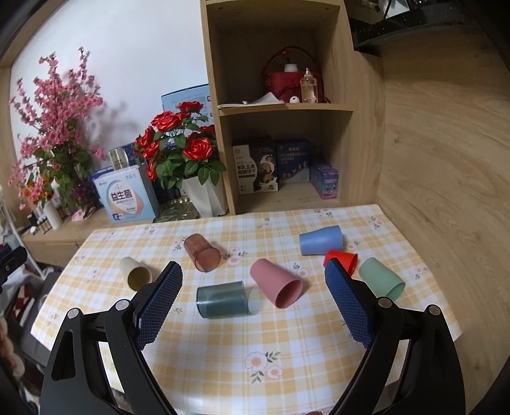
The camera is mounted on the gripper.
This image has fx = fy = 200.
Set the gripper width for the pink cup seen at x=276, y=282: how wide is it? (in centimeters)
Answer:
6.5
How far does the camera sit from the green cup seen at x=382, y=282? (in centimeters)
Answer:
31.4
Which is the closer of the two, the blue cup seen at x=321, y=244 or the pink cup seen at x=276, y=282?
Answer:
pink cup
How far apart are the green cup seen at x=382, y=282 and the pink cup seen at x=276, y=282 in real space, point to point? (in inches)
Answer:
8.5
